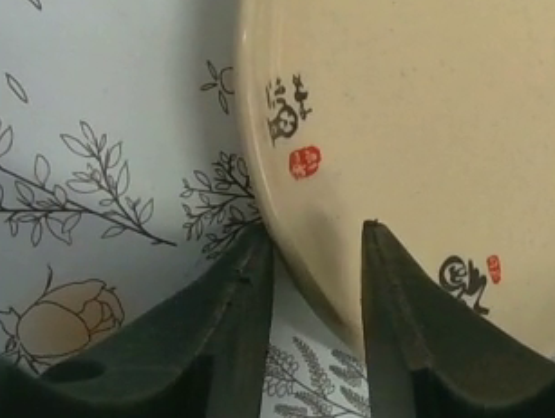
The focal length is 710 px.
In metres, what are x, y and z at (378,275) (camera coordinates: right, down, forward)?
(0.016, 0.010, 0.111)

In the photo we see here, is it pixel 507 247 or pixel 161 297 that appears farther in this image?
pixel 507 247

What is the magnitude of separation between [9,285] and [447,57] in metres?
0.117

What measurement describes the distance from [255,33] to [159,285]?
0.053m

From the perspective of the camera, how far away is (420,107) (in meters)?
0.176

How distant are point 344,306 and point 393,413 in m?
0.075

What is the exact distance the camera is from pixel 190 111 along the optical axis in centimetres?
14.4

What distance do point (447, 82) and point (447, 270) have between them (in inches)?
1.92

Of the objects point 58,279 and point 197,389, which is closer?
point 197,389

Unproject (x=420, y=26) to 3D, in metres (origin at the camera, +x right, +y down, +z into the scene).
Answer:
(0.036, -0.046, 0.174)

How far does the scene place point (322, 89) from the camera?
0.517 feet

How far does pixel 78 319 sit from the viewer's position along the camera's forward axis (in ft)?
0.441

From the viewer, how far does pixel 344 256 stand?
16.3cm

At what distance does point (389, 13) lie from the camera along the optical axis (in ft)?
0.549

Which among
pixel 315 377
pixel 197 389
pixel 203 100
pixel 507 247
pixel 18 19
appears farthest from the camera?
pixel 507 247

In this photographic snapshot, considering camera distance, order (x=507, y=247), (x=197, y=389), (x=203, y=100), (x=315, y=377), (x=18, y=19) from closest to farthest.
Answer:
(x=197, y=389)
(x=18, y=19)
(x=203, y=100)
(x=315, y=377)
(x=507, y=247)

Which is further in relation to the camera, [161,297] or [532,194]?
[532,194]

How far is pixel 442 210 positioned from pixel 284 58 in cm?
6.1

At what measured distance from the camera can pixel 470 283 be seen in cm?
18.8

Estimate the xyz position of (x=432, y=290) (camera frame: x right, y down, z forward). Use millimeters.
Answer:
(23, 12, 104)

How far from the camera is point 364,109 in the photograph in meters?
0.165

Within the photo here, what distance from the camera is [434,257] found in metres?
0.181
